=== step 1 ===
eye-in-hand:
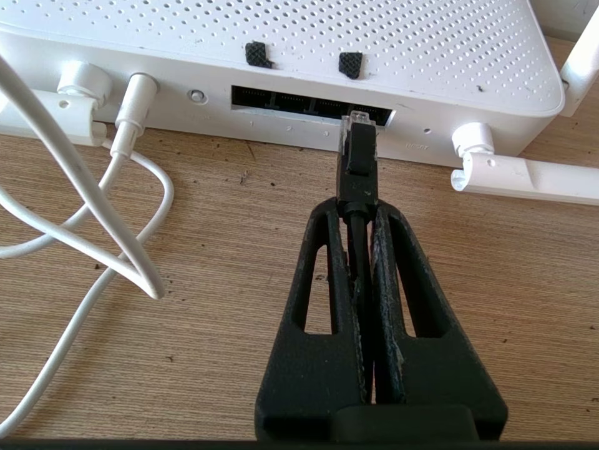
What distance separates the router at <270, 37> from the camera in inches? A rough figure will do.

The router at <270, 37> lies at roughly 5 inches from the camera.

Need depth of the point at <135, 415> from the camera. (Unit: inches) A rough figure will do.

The range from the camera to the point at <135, 415> is 4 inches.

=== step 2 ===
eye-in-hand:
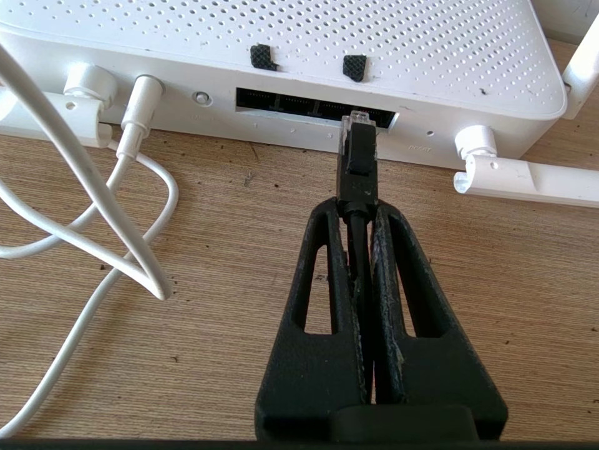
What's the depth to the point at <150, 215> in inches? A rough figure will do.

The scene depth at the point at <150, 215> is 5 inches.

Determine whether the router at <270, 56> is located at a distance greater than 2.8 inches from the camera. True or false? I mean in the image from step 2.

true

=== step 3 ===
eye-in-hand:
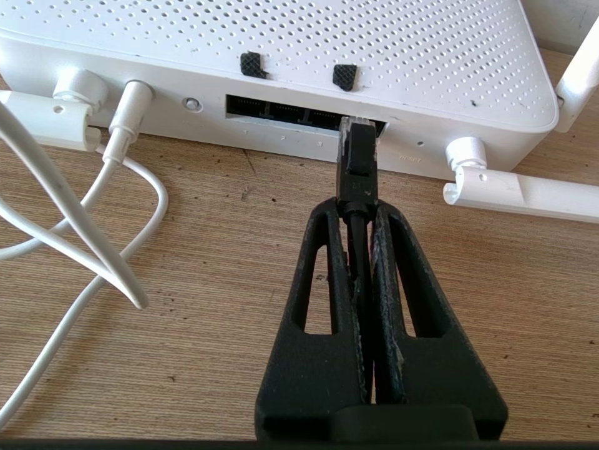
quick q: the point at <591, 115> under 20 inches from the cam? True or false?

true

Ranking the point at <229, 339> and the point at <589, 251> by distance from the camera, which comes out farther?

Of the point at <229, 339> and the point at <589, 251>, the camera is farther from the point at <589, 251>.

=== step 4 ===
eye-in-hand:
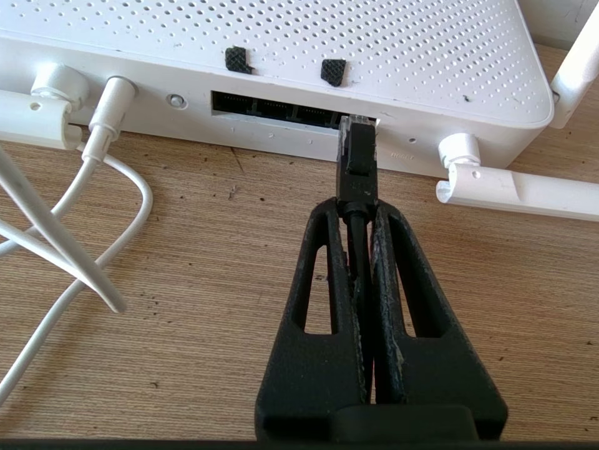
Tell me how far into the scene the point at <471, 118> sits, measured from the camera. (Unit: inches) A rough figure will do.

The estimated depth of the point at <471, 118> from the camera is 5 inches.

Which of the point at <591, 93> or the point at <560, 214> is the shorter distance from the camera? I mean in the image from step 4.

Between the point at <591, 93> and the point at <560, 214>, the one closer to the camera is the point at <560, 214>.

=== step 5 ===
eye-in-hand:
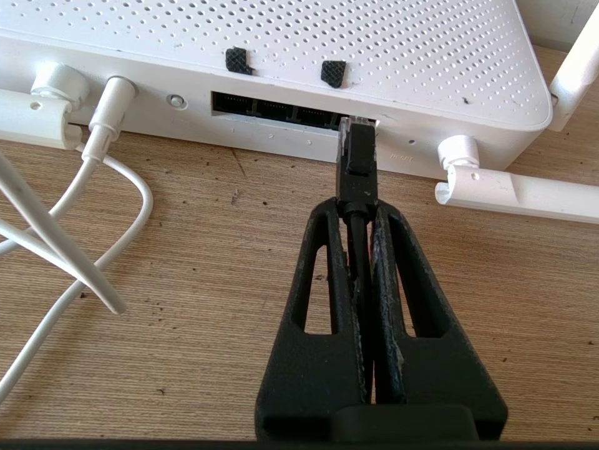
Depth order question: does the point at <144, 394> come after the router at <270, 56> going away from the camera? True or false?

false

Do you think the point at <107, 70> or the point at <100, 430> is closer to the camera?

Comparing the point at <107, 70> and the point at <100, 430>, the smaller distance from the camera belongs to the point at <100, 430>.

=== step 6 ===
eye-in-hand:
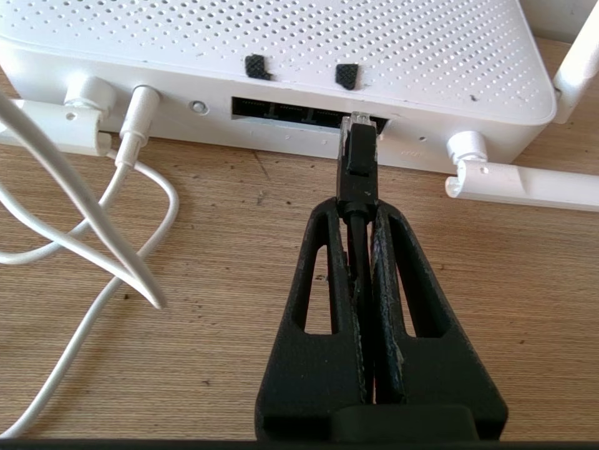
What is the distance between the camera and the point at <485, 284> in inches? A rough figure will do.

Seen from the camera, the point at <485, 284> lies at a depth of 6 inches.

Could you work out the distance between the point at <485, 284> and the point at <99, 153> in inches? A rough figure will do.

The point at <485, 284> and the point at <99, 153> are 5 inches apart.

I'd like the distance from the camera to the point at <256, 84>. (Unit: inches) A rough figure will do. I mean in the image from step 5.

The point at <256, 84> lies at roughly 5 inches from the camera.

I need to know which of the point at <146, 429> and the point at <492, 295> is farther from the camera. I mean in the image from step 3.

Of the point at <146, 429> and the point at <492, 295>, the one farther from the camera is the point at <492, 295>.

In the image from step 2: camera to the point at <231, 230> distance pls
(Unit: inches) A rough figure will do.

From the lens, the point at <231, 230> is about 5 inches away.

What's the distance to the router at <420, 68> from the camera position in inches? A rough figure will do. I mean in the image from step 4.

Relative to the camera, the router at <420, 68> sits at a depth of 5 inches.

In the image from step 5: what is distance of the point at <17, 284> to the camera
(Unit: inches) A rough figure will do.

The point at <17, 284> has a depth from the camera of 5 inches.

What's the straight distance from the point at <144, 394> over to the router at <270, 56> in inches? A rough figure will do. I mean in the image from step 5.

The distance from the point at <144, 394> to the router at <270, 56> is 4 inches.

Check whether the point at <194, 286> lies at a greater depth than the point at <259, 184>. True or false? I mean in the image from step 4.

false

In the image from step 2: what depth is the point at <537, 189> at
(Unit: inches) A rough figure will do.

The camera's distance to the point at <537, 189> comes out to 5 inches.

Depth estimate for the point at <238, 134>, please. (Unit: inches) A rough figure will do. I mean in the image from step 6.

Looking through the camera, the point at <238, 134> is about 6 inches away.

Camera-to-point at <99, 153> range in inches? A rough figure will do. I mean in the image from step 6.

In camera coordinates, the point at <99, 153> has a depth of 5 inches.

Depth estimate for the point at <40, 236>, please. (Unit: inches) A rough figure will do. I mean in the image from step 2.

Relative to the camera, the point at <40, 236> sits at a depth of 5 inches.

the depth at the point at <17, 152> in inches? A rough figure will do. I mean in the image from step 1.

The scene depth at the point at <17, 152> is 5 inches.

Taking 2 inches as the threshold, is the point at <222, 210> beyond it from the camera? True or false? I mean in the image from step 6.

true

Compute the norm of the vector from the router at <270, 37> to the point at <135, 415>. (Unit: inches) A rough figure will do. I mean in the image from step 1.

Taking depth into account, the router at <270, 37> and the point at <135, 415> are 5 inches apart.

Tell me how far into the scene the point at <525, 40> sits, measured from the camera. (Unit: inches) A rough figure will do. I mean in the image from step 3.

The point at <525, 40> appears at a camera distance of 6 inches.

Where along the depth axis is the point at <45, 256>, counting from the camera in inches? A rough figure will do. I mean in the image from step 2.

Relative to the camera, the point at <45, 256> sits at a depth of 5 inches.

